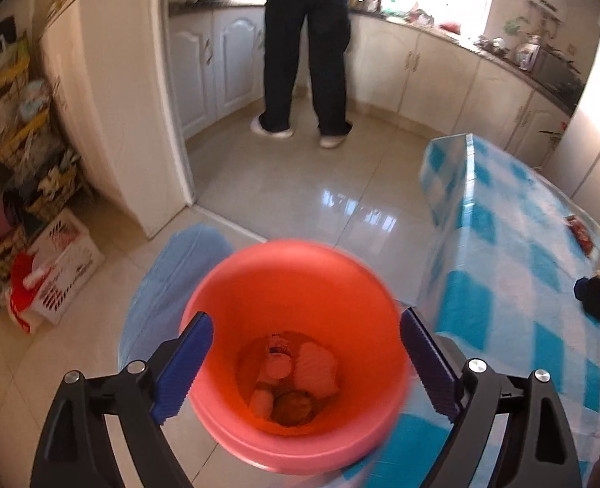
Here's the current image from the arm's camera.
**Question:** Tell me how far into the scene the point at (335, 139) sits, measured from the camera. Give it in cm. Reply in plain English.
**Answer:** It's about 129.5 cm away.

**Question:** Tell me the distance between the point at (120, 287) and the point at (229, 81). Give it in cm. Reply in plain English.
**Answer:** Somewhere around 113.6 cm.

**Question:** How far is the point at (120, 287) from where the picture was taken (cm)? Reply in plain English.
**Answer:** Roughly 72.9 cm from the viewpoint.

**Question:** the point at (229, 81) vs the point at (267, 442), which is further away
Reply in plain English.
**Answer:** the point at (229, 81)

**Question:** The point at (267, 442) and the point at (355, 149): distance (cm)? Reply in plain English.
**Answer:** Around 141.2 cm, point to point.

